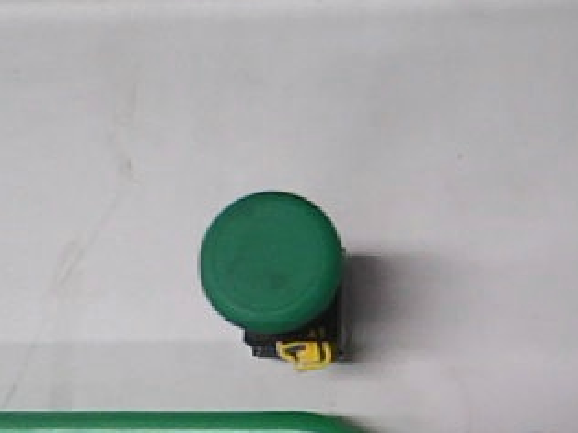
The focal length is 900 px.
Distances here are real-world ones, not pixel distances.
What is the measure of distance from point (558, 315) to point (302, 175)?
0.102 metres

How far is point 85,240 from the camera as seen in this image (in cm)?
33.2

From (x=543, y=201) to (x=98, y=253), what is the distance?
15.9cm

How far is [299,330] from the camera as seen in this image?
0.251m

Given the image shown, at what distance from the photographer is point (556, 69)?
0.326 m

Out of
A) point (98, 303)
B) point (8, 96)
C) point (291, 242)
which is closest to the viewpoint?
point (291, 242)

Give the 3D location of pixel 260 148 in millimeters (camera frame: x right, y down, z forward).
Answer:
(-10, -25, 334)

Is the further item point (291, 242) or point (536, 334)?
point (536, 334)

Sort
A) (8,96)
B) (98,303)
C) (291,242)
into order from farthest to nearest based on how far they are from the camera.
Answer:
(8,96), (98,303), (291,242)

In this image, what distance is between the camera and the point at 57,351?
0.319 meters

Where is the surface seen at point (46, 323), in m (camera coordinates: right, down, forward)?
(-0.085, 0.038, 0.323)

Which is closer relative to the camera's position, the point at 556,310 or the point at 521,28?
the point at 556,310

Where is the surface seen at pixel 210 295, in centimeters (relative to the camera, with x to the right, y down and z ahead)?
(-2.1, 2.1, 23.9)

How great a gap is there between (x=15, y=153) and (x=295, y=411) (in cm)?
15.1

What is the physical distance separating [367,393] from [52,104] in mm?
162

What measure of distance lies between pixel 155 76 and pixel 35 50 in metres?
0.049

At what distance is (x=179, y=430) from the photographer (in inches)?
10.90

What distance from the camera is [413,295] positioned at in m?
0.308

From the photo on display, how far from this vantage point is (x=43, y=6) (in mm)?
367

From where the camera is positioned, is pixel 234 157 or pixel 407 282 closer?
pixel 407 282

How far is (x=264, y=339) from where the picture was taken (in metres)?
0.255

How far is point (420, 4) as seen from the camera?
1.124 ft
